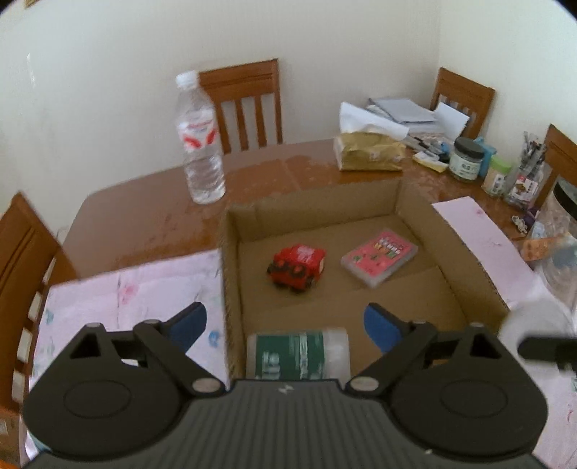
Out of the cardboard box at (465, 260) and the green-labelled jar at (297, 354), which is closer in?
the green-labelled jar

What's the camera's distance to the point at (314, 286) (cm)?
approximately 29.5 centimetres

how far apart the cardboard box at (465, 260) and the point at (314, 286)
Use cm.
approximately 17.2 centimetres

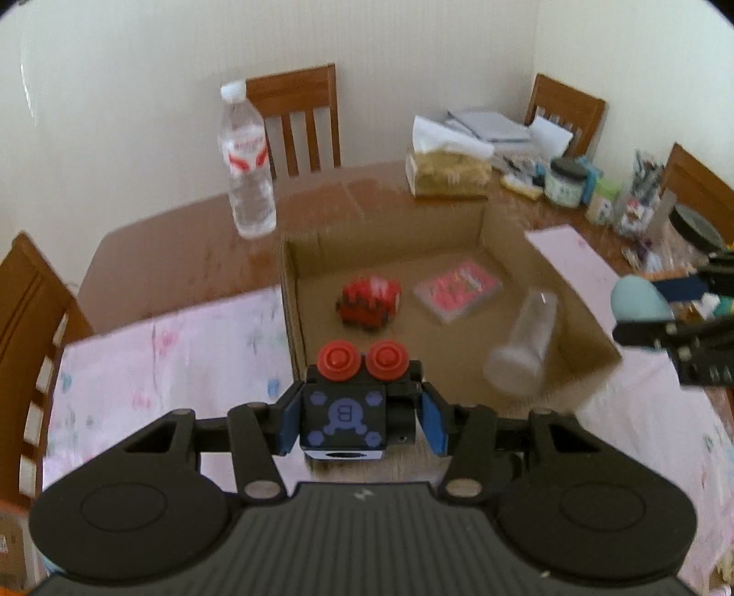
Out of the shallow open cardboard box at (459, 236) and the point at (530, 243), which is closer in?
the point at (530, 243)

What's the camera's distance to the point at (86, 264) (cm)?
approximately 108.7 centimetres

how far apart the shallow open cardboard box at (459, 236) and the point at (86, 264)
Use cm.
approximately 146.5 centimetres

